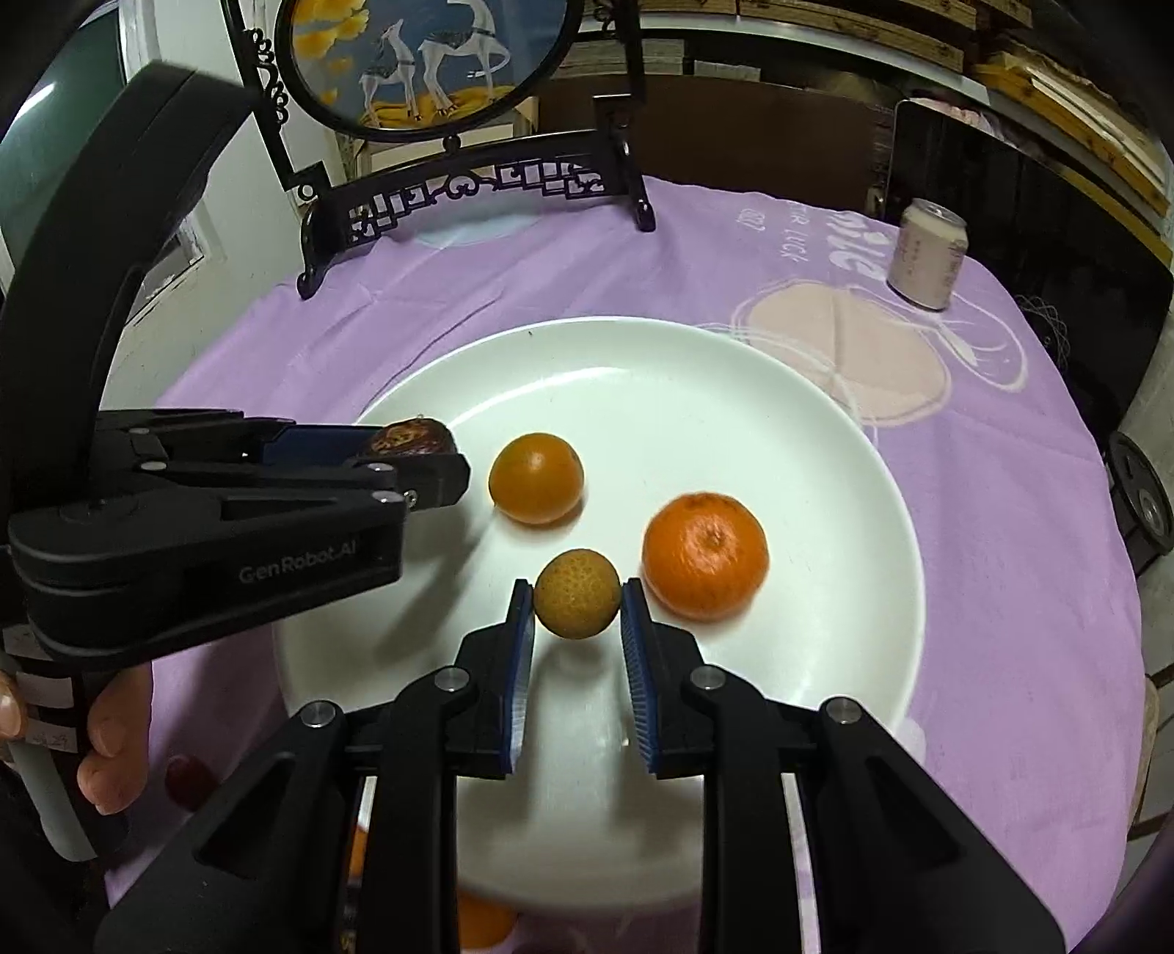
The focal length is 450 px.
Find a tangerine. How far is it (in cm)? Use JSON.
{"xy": [704, 553], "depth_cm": 14.1}
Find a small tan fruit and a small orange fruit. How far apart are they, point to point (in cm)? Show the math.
Small tan fruit: pixel (577, 595), depth ≈ 11.5 cm
Small orange fruit: pixel (535, 478), depth ≈ 16.9 cm
Gap across the image ≈ 3.5 cm
Depth gap = 16.9 - 11.5 = 5.4 cm
Distance = √(gap across the image² + depth gap²) = √(3.5² + 5.4²) = 6.4 cm
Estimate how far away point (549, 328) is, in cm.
23.1
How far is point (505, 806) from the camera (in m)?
0.122
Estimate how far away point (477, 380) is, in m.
0.226
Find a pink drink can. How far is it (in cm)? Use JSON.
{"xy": [926, 253], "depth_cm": 25.5}
